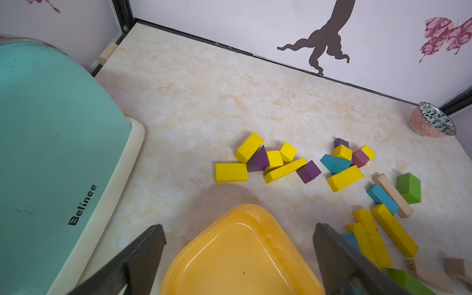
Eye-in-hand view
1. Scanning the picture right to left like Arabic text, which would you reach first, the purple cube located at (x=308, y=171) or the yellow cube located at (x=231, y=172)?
The purple cube.
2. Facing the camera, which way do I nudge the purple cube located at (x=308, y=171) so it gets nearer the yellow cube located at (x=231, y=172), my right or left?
Right.
